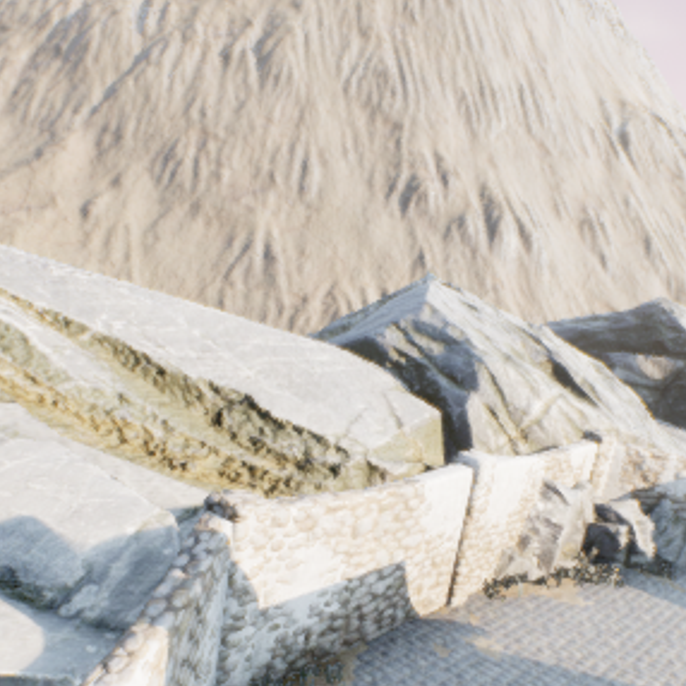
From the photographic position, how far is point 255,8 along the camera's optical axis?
65.8 m

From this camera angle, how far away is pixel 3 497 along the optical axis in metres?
8.70

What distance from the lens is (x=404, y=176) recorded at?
55882 mm

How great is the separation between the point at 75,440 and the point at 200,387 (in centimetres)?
302

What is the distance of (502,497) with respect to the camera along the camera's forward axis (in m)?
16.2

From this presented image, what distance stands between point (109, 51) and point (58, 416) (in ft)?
170

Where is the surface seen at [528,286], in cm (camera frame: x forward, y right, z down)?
(5113, 1223, -329)

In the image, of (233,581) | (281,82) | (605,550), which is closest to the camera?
(233,581)

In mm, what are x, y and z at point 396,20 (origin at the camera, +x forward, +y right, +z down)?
(67510, 4628, -24468)

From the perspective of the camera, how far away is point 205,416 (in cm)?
1555

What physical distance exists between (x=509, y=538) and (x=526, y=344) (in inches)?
363

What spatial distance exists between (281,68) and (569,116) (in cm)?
2447

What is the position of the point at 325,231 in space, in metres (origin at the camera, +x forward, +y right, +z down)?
(50.99, -0.94, -6.44)

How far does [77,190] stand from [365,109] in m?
21.4

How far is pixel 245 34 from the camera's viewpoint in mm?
62767

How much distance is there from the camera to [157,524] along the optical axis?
9483 mm

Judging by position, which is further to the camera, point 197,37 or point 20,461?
point 197,37

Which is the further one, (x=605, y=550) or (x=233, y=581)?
(x=605, y=550)

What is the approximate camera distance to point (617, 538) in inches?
739

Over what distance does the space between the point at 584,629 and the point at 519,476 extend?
11.9 ft

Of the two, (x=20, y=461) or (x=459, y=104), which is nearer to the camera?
(x=20, y=461)

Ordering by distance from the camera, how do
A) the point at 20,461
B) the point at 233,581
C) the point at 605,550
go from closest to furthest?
the point at 20,461 < the point at 233,581 < the point at 605,550

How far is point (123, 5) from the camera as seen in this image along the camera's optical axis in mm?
63372
